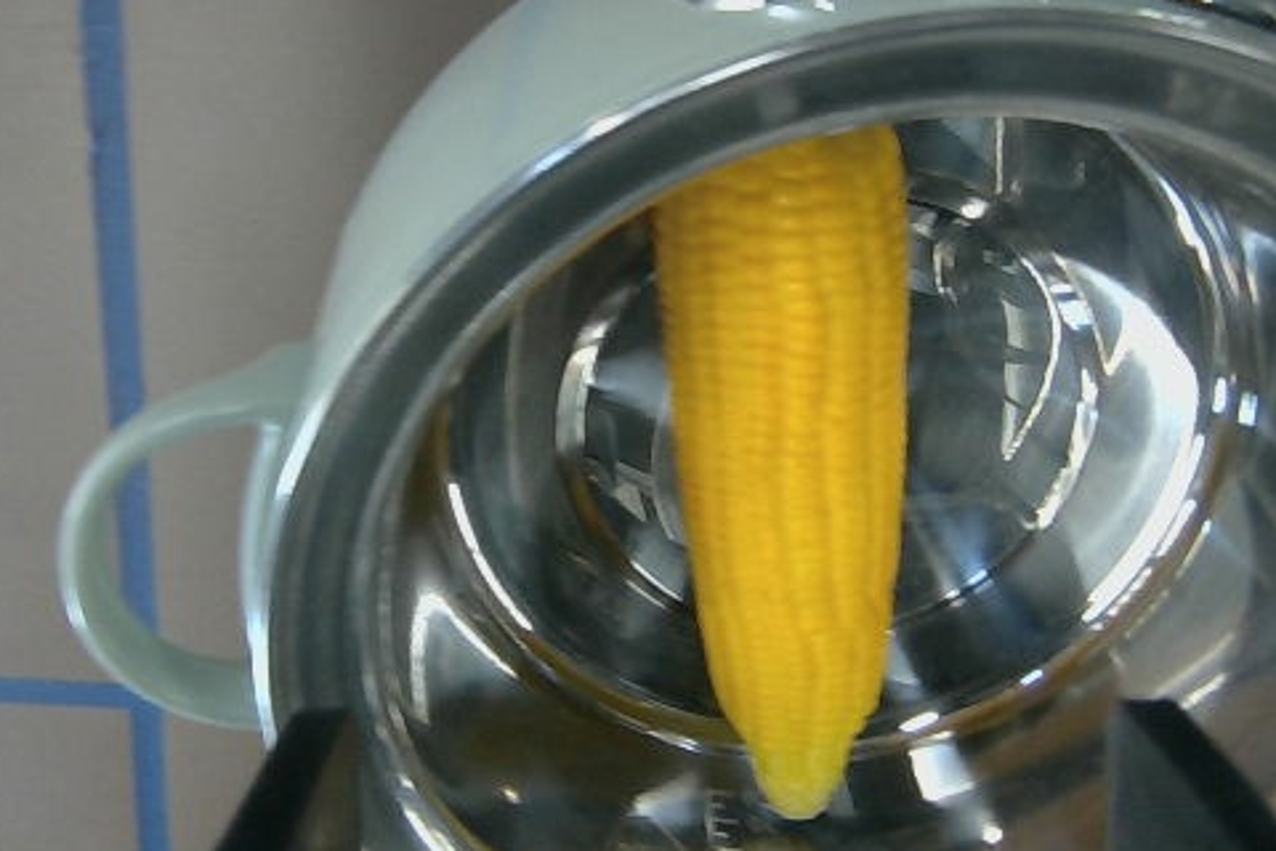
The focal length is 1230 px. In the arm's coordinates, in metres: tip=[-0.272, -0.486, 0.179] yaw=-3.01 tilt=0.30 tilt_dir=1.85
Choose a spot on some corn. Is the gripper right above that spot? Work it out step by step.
Corn: at (782, 248)
Going straight down, the gripper lands at: (665, 395)
Error right in the image ≈ 0.021 m
Error up in the image ≈ 0.035 m
Image right, in the arm's axes = (cos(yaw), sin(yaw)) = (cos(-3.01), sin(-3.01)) = (-0.991, -0.131)
Image up, in the arm's axes = (-sin(yaw), cos(yaw)) = (0.131, -0.991)
Move = error right · image right + error up · image up = 0.021 · (-0.991, -0.131) + 0.035 · (0.131, -0.991) = (-0.016, -0.037) m
New position = tip + move = (-0.272, -0.486) + (-0.016, -0.037) = (-0.288, -0.523) m
Length of the move = √((-0.016)² + (-0.037)²) = 0.040 m
Lined up (within 0.02 m)? 0.040 ≥ 0.02, so no
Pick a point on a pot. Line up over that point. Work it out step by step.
Pot: at (1189, 352)
Going straight down, the gripper lands at: (665, 395)
Error right in the image ≈ 0.117 m
Error up in the image ≈ -0.004 m
Image right, in the arm's axes = (cos(yaw), sin(yaw)) = (cos(-3.01), sin(-3.01)) = (-0.991, -0.131)
Image up, in the arm's axes = (-sin(yaw), cos(yaw)) = (0.131, -0.991)
Move = error right · image right + error up · image up = 0.117 · (-0.991, -0.131) + (-0.004) · (0.131, -0.991) = (-0.116, -0.011) m
New position = tip + move = (-0.272, -0.486) + (-0.116, -0.011) = (-0.388, -0.497) m
Length of the move = √((-0.116)² + (-0.011)²) = 0.117 m
Lined up already (within 0.02 m)? 0.117 ≥ 0.02, so no
